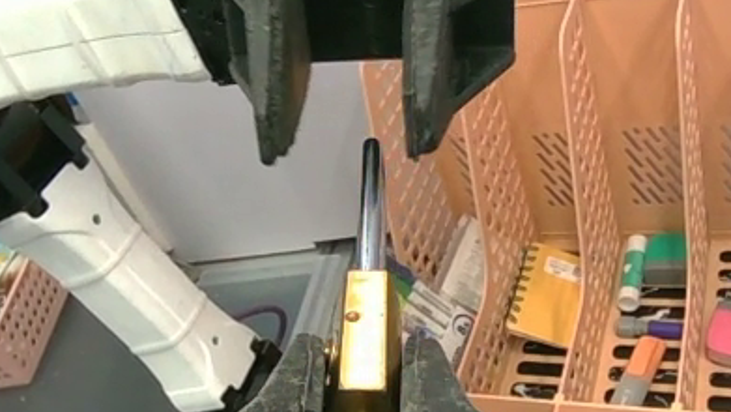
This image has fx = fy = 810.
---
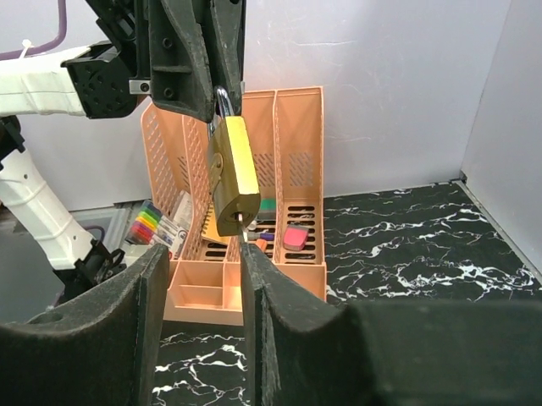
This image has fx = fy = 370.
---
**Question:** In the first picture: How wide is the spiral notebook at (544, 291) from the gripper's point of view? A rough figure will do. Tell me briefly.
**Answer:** roughly 0.06 m

